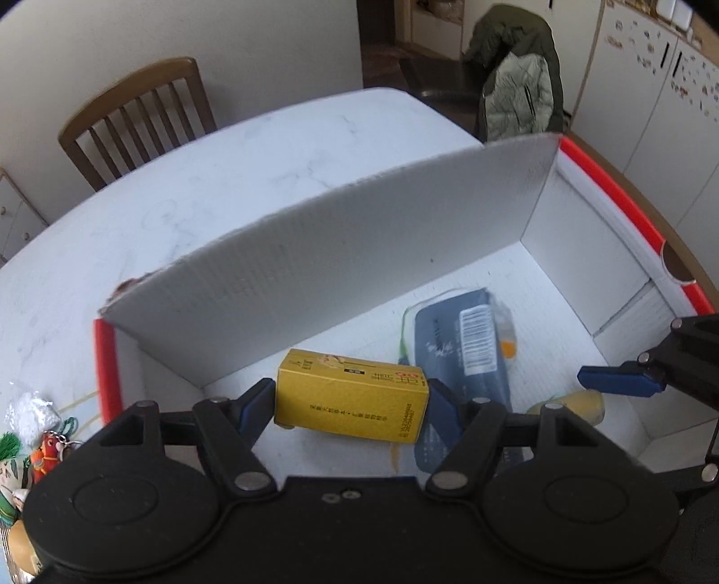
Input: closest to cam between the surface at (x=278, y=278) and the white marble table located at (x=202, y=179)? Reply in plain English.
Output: the surface at (x=278, y=278)
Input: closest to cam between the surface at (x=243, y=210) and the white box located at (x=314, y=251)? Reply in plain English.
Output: the white box located at (x=314, y=251)
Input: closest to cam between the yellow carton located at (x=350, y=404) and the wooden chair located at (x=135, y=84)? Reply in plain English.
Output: the yellow carton
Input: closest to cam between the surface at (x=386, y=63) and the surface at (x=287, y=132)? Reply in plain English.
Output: the surface at (x=287, y=132)
